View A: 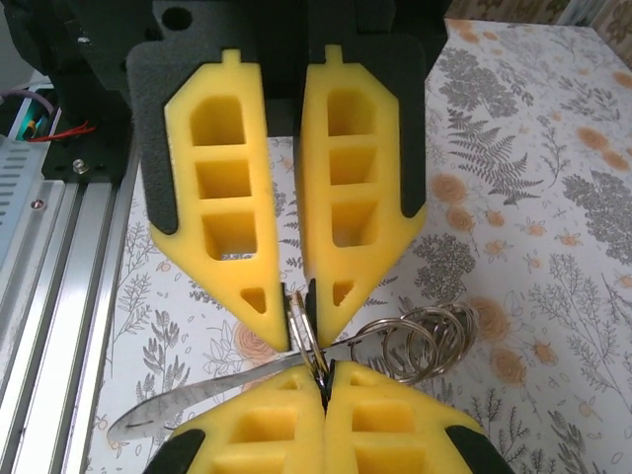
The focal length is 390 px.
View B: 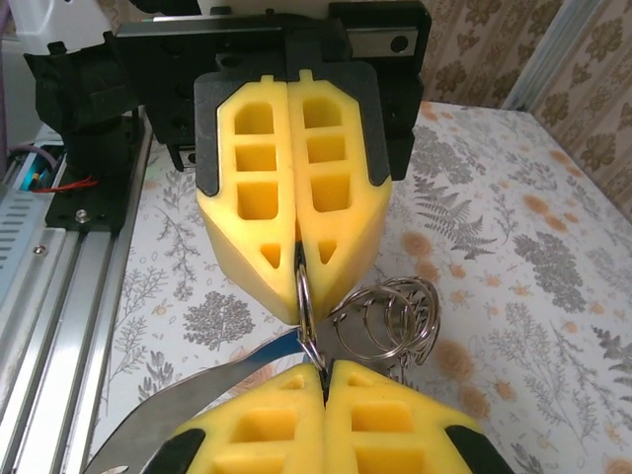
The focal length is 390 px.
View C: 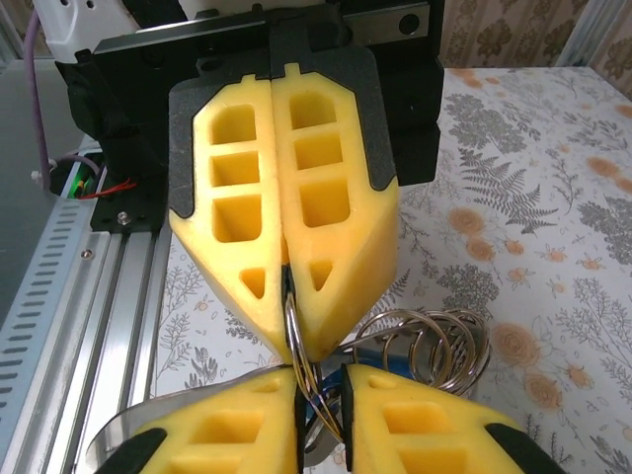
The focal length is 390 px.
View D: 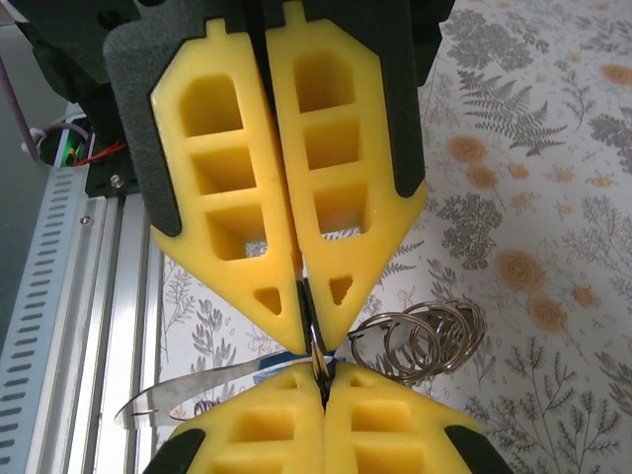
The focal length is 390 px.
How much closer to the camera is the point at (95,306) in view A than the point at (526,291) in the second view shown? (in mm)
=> 149
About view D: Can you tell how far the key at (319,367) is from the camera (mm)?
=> 83
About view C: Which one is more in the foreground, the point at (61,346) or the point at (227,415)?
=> point at (227,415)
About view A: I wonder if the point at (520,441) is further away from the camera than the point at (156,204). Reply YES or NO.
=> YES
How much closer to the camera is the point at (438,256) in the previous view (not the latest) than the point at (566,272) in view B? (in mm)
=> 90
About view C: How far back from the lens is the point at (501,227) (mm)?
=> 429
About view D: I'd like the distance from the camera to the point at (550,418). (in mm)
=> 270
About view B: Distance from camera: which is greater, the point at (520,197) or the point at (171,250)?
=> point at (520,197)
